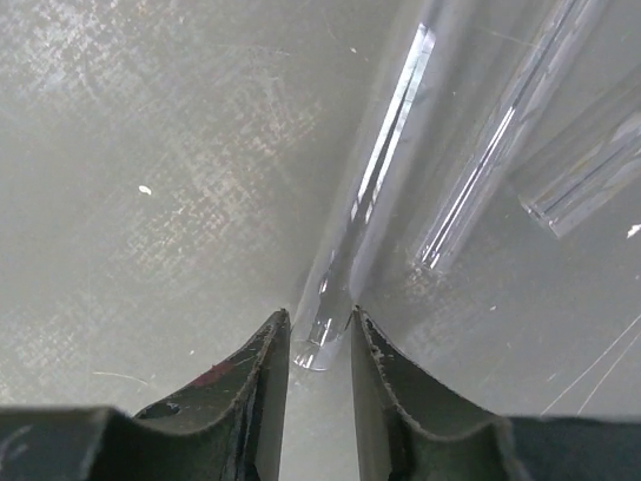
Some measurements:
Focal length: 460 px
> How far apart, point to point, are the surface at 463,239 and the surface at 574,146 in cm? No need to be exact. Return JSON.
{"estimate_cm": 4}
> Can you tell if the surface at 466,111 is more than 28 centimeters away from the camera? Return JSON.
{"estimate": false}
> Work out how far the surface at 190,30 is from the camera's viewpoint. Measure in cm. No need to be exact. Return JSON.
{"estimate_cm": 14}
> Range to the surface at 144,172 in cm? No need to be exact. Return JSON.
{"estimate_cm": 15}
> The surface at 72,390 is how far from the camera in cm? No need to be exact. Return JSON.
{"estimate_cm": 18}
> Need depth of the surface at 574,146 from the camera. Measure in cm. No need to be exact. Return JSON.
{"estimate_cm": 14}
